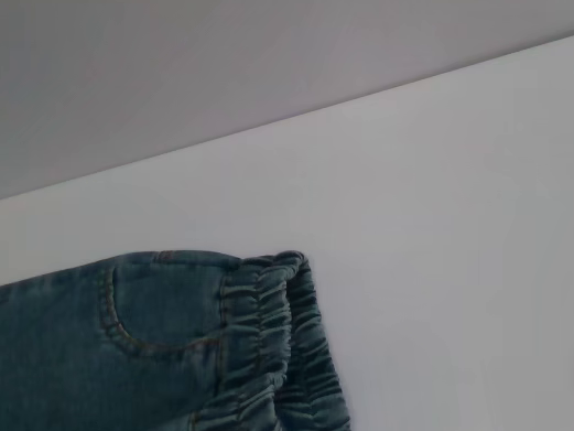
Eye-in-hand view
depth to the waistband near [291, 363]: 370 mm.
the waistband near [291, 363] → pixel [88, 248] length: 185 mm.
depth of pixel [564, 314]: 349 mm.
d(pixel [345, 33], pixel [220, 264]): 171 mm.
